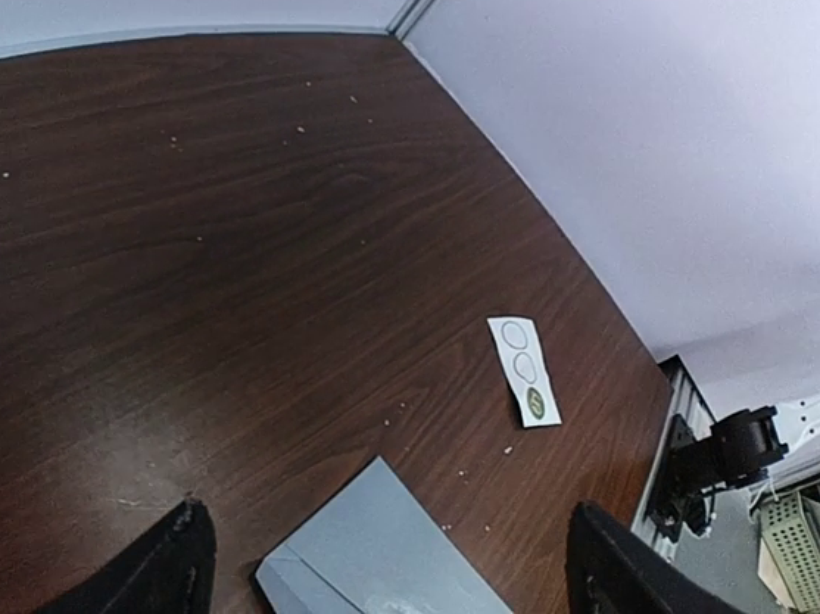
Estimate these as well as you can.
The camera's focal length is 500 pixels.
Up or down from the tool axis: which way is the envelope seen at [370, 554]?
In the gripper frame, the vertical direction toward the envelope seen at [370, 554] is down.
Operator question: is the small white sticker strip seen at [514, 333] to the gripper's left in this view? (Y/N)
N
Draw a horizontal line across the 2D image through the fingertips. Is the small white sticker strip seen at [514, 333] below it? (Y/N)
N.
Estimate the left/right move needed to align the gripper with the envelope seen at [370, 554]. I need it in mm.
It comes to 12 mm left.
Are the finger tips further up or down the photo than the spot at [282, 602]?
The finger tips are further up in the photo.
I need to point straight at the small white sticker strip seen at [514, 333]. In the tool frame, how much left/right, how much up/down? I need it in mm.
The gripper should go 125 mm right and 166 mm down.
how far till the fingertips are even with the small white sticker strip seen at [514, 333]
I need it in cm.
Close to 35.8 cm.
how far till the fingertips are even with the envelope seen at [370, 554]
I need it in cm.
Roughly 12.4 cm ahead of the tips.
